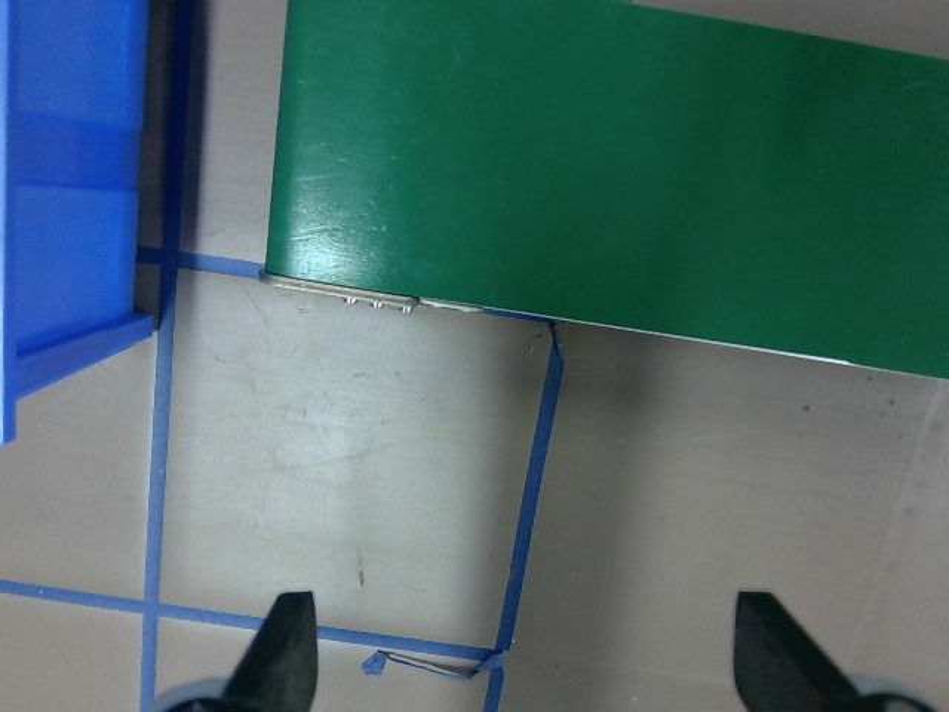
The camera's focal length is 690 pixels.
How much lateral travel brings the tool tip in line with the blue plastic bin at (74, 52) (centimetres)?

left: 20

How much more forward travel do the fingers need to be level with the blue plastic bin (centimetres)? Number only.

17

As the gripper's camera sees it, which way, up or down, to aim at the blue plastic bin?

up

